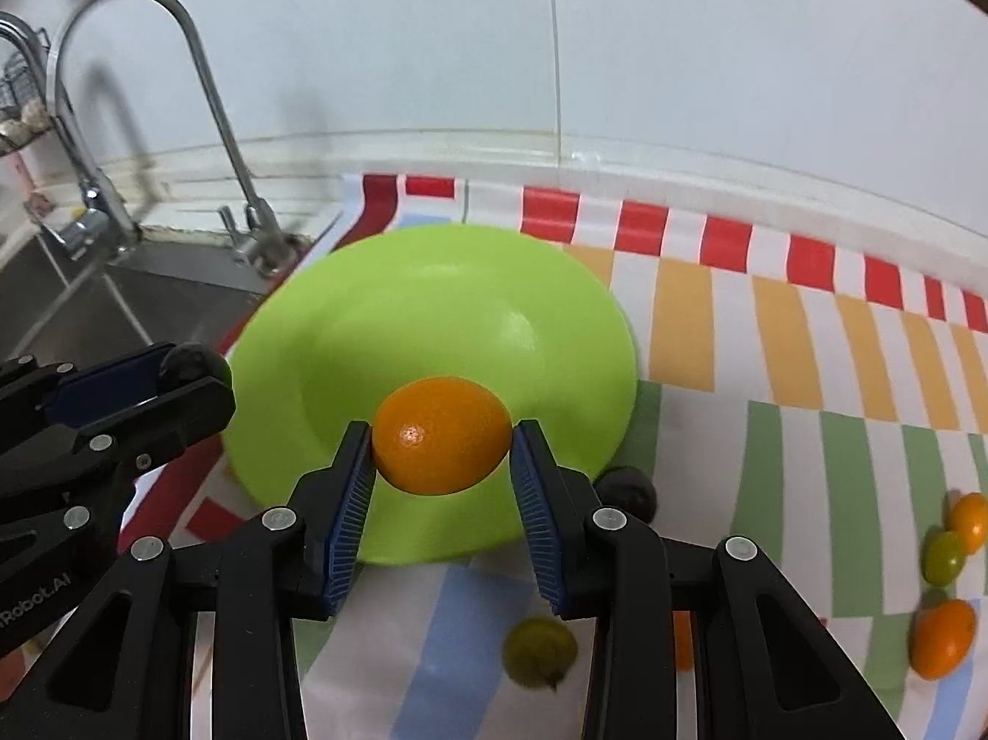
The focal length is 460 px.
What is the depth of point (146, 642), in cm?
4.2
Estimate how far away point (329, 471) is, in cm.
9.5
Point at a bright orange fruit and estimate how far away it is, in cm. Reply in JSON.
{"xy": [442, 446], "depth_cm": 10.8}
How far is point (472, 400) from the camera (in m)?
0.118
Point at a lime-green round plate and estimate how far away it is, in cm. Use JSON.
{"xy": [437, 320], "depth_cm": 26.5}
